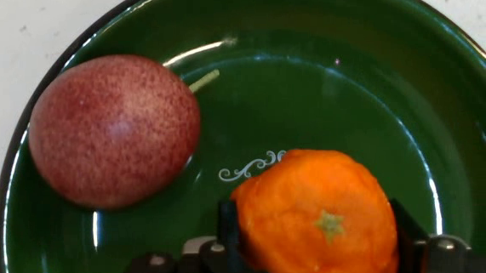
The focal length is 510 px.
<question>how wide the speckled reddish-purple passion fruit is? Roughly is fine.</question>
<answer>65 mm</answer>
<question>Which is farther from the spot the photo was taken from, the glossy dark green round plate or the speckled reddish-purple passion fruit?</question>
<answer>the glossy dark green round plate</answer>
